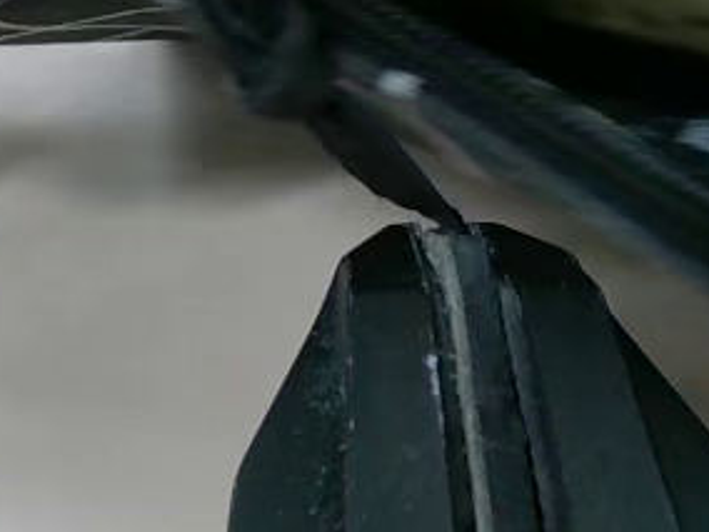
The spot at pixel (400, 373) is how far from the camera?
about 0.070 metres

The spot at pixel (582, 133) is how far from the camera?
about 0.077 metres

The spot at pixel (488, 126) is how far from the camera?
about 0.080 metres

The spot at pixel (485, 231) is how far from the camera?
about 0.085 metres

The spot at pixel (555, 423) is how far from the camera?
about 0.067 metres

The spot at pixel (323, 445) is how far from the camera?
about 0.068 metres

